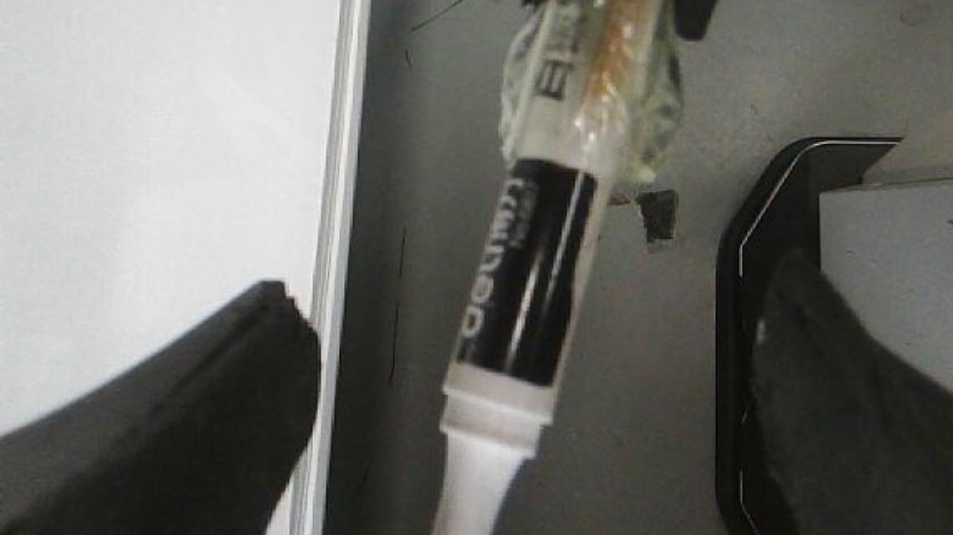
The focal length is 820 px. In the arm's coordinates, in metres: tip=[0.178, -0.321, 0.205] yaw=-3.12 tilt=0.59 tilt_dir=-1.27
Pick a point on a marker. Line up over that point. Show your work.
Marker: pixel (592, 50)
Spot straight below the gripper: (533, 394)
Gap right in the picture ≈ 0.008 m
Gap up in the picture ≈ 0.051 m
Picture right, in the arm's axes = (cos(yaw), sin(yaw)) = (cos(-3.12), sin(-3.12)) = (-1.000, -0.022)
Picture up, in the arm's axes = (-sin(yaw), cos(yaw)) = (0.022, -1.000)
Move = gap right × picture right + gap up × picture up = 0.008 × (-1.000, -0.022) + 0.051 × (0.022, -1.000) = (-0.007, -0.051) m
New position = tip + move = (0.178, -0.321) + (-0.007, -0.051) = (0.171, -0.372) m
Length of the move = √((-0.007)² + (-0.051)²) = 0.051 m
Lined up before moving (within 0.02 m)? 0.051 ≥ 0.02, so no
